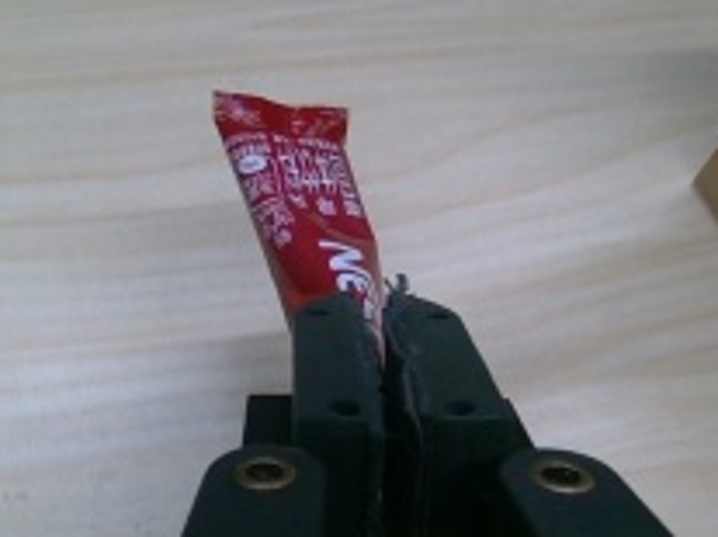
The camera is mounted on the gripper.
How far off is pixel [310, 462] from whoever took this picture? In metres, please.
approx. 0.072 metres
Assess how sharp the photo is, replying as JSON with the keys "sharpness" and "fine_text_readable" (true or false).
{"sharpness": "soft and slightly blurry", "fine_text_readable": false}
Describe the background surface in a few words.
Pale wood-grain surface
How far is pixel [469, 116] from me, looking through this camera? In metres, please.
approx. 0.223 metres
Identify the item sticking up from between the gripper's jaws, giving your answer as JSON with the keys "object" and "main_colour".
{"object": "stick-shaped sachet", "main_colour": "red"}
